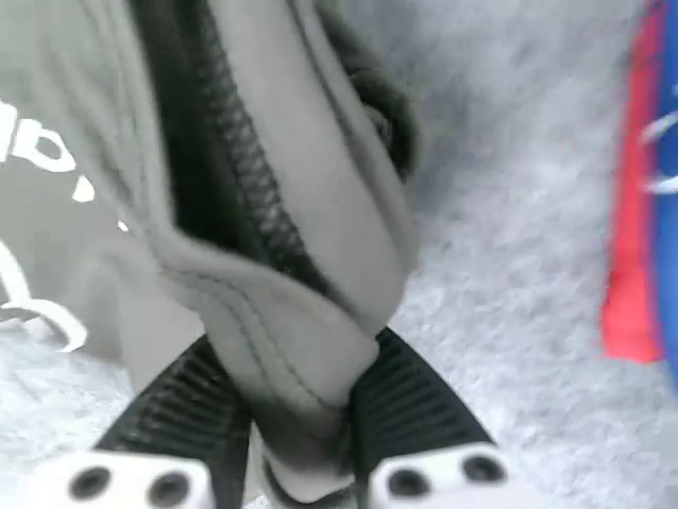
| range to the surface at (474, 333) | 18.0 cm |
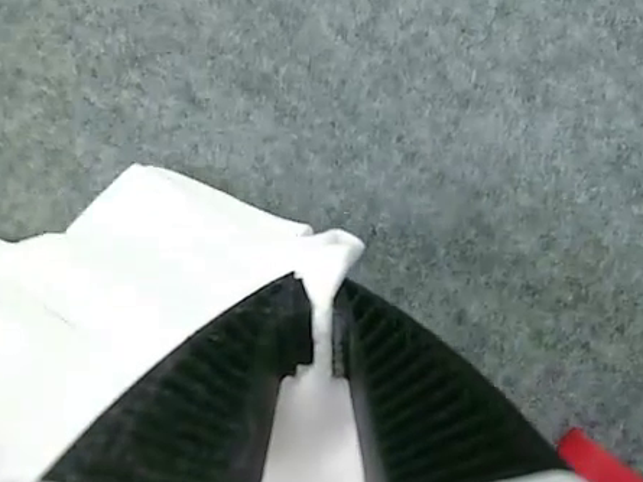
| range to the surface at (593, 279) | 20.1 cm |
